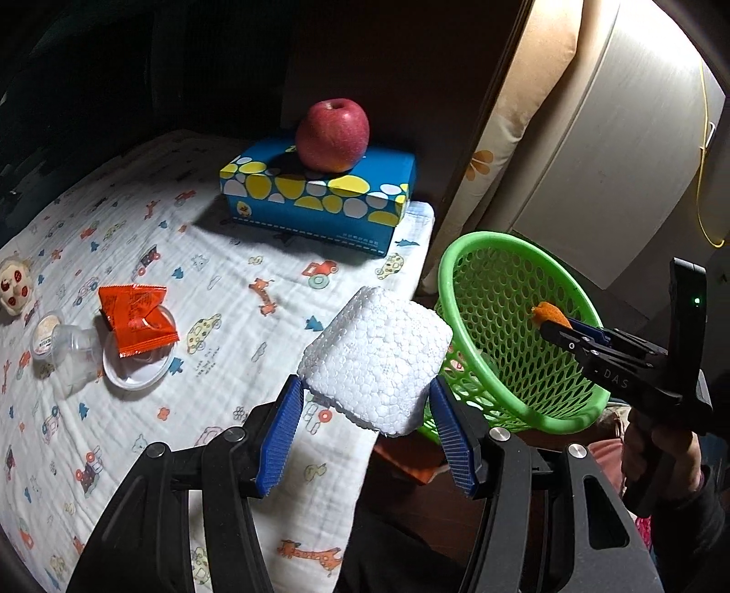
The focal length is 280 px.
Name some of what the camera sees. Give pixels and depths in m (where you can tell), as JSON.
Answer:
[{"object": "orange foil wrapper", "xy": [137, 319], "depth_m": 0.183}, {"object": "clear plastic cup", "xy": [68, 351]}, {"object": "red apple", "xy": [331, 135], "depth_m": 0.236}, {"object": "small white lid", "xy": [137, 369], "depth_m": 0.199}]

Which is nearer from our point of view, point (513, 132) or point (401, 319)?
point (401, 319)

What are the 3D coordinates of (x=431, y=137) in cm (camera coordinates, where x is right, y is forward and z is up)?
(9.4, 33.2, 24.3)

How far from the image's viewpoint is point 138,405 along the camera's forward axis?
186 millimetres

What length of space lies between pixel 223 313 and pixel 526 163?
752 millimetres

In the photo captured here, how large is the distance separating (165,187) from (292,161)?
10.98 inches

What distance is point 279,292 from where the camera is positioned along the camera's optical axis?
28.3cm

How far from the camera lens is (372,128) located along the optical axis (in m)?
0.35

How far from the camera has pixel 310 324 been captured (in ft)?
0.87

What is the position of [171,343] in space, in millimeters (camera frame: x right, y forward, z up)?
(-178, 214, -30)

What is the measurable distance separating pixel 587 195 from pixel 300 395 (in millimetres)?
704

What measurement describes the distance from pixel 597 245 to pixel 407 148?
56.0cm

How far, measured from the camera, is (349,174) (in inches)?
11.26

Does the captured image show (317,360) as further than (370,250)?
No

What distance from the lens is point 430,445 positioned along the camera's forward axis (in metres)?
0.47

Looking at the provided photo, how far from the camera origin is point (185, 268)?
11.13 inches

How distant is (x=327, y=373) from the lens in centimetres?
10.6

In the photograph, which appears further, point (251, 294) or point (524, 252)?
point (524, 252)
